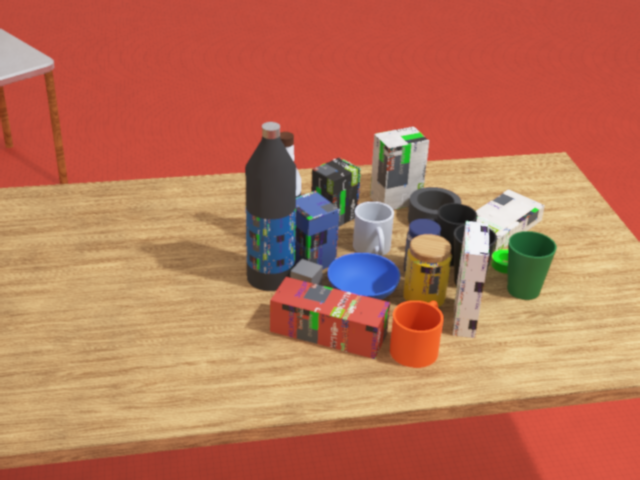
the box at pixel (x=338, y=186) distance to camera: 1.81 metres
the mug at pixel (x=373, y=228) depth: 1.75 metres
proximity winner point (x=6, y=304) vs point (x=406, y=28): point (x=6, y=304)
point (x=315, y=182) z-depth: 1.83 metres
